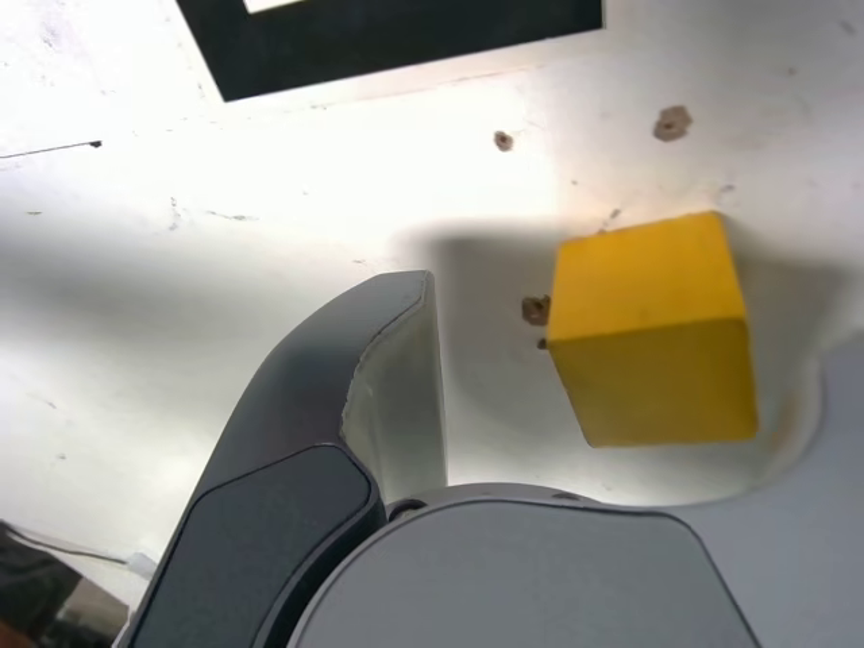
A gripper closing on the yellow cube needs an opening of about 3.7cm.
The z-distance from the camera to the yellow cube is 10.6cm.
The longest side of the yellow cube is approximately 5.3cm.
